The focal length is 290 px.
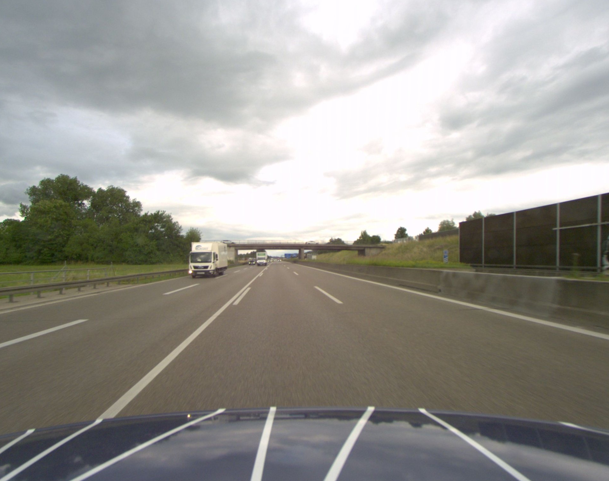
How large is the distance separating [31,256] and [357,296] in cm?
8366

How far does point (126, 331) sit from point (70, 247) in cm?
7672

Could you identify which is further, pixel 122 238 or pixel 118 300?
pixel 122 238

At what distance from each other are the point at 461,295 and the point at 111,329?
11.1m

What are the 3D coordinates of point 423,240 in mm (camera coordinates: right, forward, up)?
(29102, 76951, -368)

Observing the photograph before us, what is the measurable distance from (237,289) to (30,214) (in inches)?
3233

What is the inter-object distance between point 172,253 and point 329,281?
6256 centimetres

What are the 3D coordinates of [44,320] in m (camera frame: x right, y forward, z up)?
(-7.97, 7.84, -2.42)

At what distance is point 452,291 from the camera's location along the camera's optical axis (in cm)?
1123

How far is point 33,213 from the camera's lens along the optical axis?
6532 cm

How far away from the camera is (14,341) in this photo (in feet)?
18.5

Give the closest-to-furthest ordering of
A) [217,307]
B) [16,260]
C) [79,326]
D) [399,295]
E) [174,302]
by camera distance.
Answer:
[79,326], [217,307], [174,302], [399,295], [16,260]

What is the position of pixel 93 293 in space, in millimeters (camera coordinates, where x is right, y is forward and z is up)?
(-11338, 14146, -2834)

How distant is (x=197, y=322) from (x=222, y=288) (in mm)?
9557

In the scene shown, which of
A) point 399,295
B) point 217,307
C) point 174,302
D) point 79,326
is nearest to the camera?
point 79,326

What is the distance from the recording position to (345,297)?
40.1 ft

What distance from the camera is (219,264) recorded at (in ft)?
89.2

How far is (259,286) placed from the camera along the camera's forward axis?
57.6 feet

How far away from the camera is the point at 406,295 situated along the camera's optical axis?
1259cm

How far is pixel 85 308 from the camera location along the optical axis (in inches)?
391

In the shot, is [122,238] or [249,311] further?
[122,238]

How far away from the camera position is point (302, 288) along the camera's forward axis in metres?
16.1
